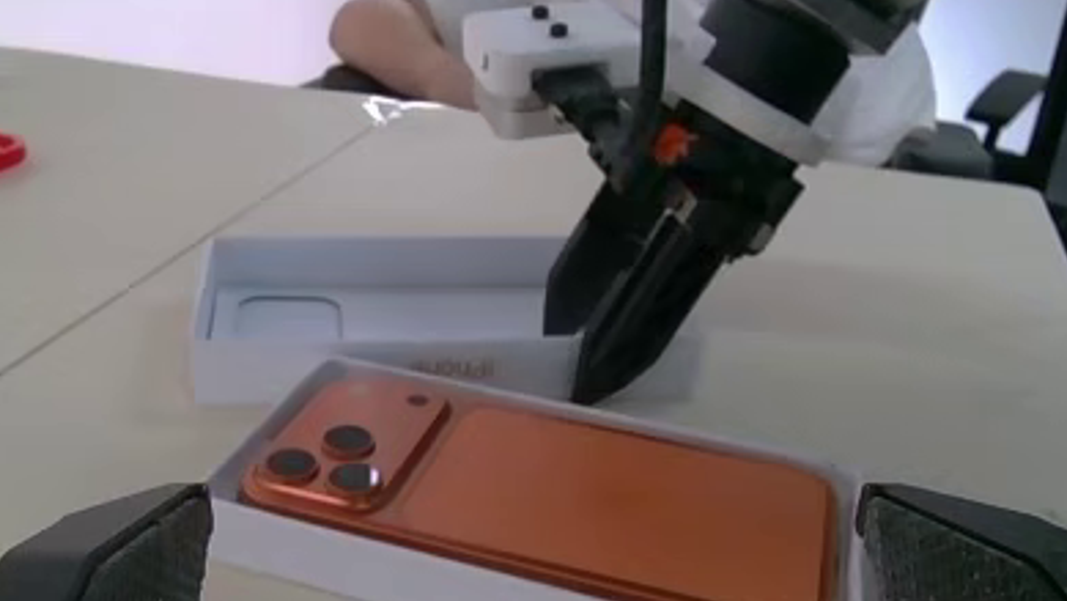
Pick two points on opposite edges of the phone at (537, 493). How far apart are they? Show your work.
True size ~ 15.5 cm
Opposite edges: (278, 433), (836, 563)
Size in pixels = sqrt((836 - 278)**2 + (563 - 433)**2) = 573 px
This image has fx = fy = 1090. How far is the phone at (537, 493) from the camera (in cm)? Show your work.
Depth = focal length * true size / size in pixels = 1090 * 15.5 / 573 = 29.5 cm
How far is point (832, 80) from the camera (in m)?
0.329
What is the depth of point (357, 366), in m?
0.352
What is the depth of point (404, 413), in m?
0.324
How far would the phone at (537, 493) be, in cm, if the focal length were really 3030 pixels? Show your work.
Depth = focal length * true size / size in pixels = 3030 * 15.5 / 573 = 82.0 cm
